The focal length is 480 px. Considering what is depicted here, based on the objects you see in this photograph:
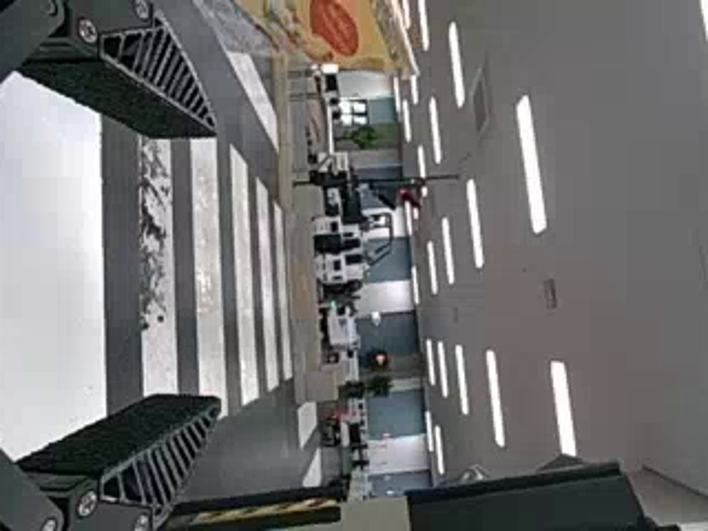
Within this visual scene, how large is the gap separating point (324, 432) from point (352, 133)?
7289 millimetres

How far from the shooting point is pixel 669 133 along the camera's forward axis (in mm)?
2325

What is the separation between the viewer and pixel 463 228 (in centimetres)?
757.6

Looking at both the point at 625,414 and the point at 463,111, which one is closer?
the point at 625,414

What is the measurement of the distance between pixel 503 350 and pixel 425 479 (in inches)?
299.54

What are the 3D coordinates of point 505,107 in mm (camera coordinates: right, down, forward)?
(1610, -1683, 4975)

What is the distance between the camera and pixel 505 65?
15.993ft

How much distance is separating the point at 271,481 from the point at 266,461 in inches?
9.18

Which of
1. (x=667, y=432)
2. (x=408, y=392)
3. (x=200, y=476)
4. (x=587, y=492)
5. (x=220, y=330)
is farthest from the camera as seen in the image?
(x=408, y=392)

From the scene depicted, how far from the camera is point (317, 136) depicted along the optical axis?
10412mm

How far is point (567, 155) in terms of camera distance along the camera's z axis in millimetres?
3578

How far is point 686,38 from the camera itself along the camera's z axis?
2.14 meters

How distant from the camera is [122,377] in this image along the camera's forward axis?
7.169 feet

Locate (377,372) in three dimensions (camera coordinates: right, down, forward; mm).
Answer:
(621, 2796, 12534)

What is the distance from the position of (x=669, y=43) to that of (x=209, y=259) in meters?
3.05

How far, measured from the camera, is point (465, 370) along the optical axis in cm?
821.2

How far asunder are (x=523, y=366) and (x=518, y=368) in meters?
0.20

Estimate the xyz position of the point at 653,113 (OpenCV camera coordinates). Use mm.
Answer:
(1617, -820, 2454)

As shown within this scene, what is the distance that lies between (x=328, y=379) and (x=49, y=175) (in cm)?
634.5

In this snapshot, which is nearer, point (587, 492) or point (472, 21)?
point (587, 492)

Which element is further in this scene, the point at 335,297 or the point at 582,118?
the point at 335,297

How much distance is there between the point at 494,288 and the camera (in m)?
6.03

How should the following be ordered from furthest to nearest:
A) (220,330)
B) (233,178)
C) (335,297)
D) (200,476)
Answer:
(335,297) → (233,178) → (220,330) → (200,476)
